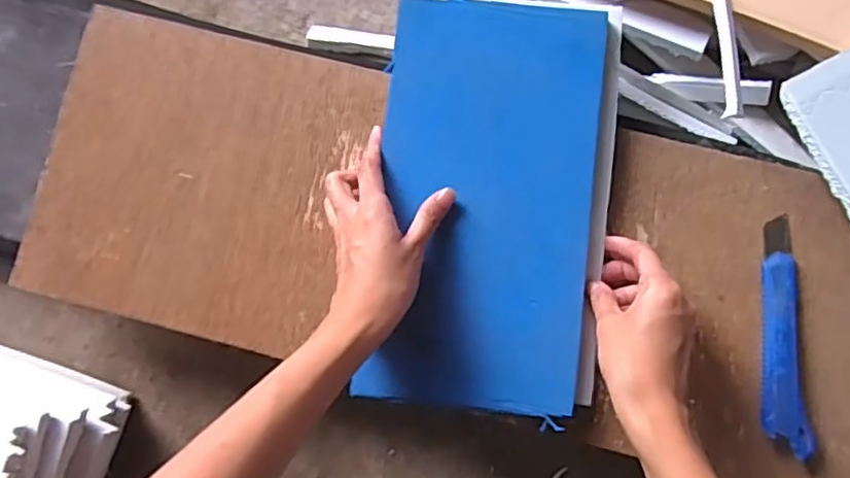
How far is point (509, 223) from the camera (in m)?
0.458
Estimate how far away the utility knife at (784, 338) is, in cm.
45.9
